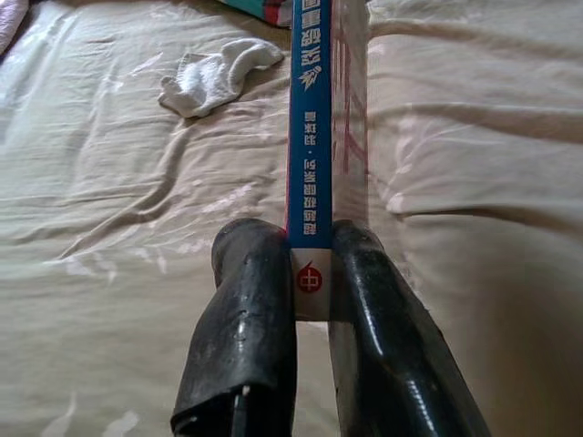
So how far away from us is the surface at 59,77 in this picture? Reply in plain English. It's about 71.0 centimeters away.
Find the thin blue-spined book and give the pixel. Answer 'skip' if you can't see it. 322,117
